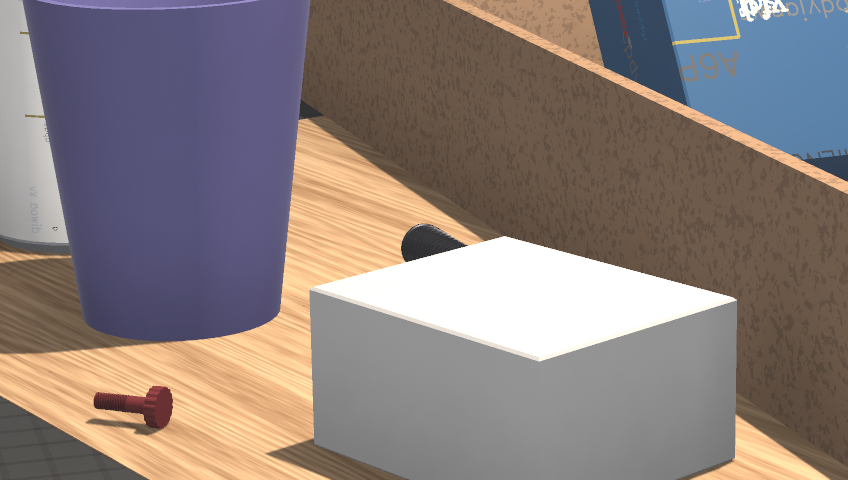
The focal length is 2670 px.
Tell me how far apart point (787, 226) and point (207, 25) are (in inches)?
7.36

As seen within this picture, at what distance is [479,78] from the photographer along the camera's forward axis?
0.955 meters

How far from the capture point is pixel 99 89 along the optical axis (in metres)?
0.809

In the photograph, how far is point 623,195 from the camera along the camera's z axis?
84.3 cm

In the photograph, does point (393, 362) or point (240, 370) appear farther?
point (240, 370)

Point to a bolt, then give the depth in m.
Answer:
[146, 406], 0.752 m

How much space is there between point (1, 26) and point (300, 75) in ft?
0.442

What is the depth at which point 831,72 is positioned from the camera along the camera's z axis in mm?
914

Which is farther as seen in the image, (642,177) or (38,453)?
(642,177)

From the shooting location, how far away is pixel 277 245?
33.40 inches

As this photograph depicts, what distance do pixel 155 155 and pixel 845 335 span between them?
22.5 centimetres

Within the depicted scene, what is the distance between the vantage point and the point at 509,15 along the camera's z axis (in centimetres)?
120.6

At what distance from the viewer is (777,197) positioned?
29.13 inches

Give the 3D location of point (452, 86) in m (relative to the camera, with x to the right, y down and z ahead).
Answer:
(0.010, -0.056, 0.983)

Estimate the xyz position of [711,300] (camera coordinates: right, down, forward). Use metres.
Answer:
(0.076, 0.016, 0.710)

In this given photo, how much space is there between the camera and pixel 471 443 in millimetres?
691

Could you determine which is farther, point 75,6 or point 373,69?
point 373,69

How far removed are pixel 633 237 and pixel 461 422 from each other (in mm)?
164
